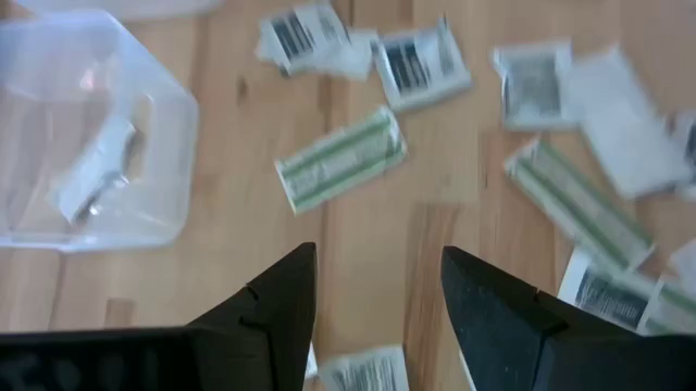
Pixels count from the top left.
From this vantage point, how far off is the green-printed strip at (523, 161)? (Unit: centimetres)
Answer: 21.8 cm
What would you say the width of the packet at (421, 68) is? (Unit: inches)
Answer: 2.2 in
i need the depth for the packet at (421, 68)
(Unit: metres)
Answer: 0.240 m
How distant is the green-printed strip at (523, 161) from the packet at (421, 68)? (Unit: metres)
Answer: 0.091 m
